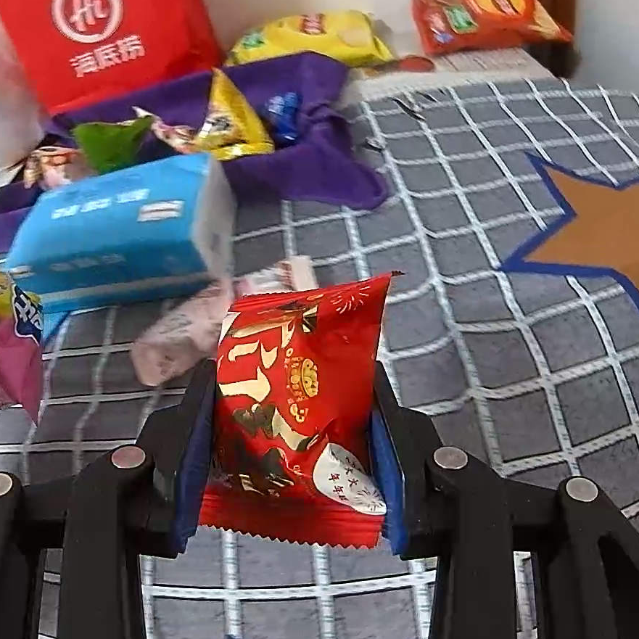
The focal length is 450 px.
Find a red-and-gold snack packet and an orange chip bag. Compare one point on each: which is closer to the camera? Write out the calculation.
Red-and-gold snack packet: pixel (294, 356), depth ≈ 9.4 cm
Orange chip bag: pixel (471, 16), depth ≈ 44.9 cm
Depths: 9.4 < 44.9
Closer to the camera: red-and-gold snack packet
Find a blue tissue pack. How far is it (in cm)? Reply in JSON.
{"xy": [145, 232], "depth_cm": 25.1}
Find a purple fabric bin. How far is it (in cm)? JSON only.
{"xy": [318, 166], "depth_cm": 30.8}
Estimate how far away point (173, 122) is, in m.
0.461
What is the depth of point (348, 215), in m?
0.305
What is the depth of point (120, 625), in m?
0.039
